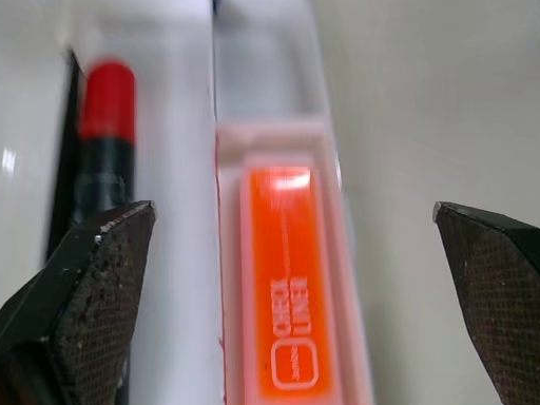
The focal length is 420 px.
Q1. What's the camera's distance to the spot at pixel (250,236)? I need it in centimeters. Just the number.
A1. 12.6

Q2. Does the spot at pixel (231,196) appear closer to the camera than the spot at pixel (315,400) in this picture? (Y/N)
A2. N.

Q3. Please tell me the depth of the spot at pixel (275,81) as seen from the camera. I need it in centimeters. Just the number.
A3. 15.7

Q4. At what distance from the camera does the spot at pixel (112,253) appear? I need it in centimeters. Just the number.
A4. 7.4

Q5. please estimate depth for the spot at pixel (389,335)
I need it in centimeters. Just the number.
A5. 12.8

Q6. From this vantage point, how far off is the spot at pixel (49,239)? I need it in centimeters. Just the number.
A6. 12.2

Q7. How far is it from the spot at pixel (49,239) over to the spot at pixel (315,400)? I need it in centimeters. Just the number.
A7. 8.8

